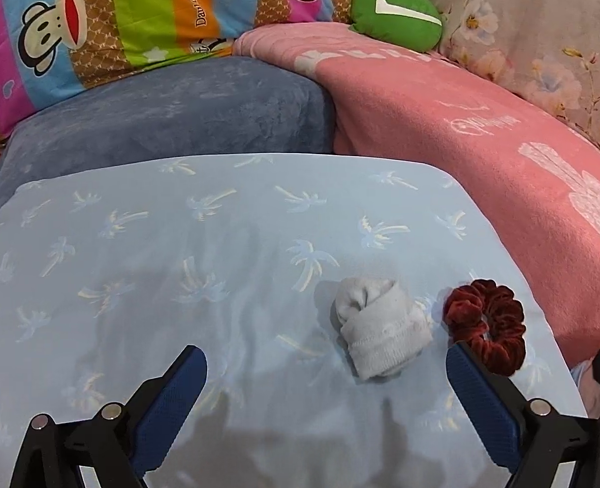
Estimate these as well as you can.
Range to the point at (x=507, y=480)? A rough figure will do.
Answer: 122 millimeters
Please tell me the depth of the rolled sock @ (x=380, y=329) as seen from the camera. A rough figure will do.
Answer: 167 millimeters
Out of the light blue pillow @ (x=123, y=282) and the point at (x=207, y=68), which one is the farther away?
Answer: the point at (x=207, y=68)
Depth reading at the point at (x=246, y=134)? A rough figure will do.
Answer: 550 millimeters
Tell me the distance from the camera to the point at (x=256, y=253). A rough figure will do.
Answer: 248 millimeters
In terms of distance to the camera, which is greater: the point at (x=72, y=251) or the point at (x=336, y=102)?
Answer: the point at (x=336, y=102)
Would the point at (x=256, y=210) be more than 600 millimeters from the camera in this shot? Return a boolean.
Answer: false
